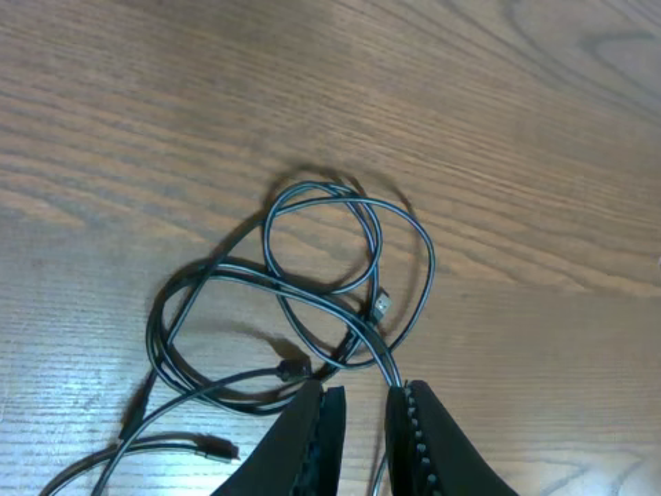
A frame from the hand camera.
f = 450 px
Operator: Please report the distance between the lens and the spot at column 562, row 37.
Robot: 41.2 centimetres.
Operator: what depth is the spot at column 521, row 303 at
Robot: 40.3 centimetres.
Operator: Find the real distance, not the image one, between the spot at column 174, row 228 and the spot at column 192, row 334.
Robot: 7.2 centimetres.
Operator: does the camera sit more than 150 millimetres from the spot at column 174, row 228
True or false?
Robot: True.
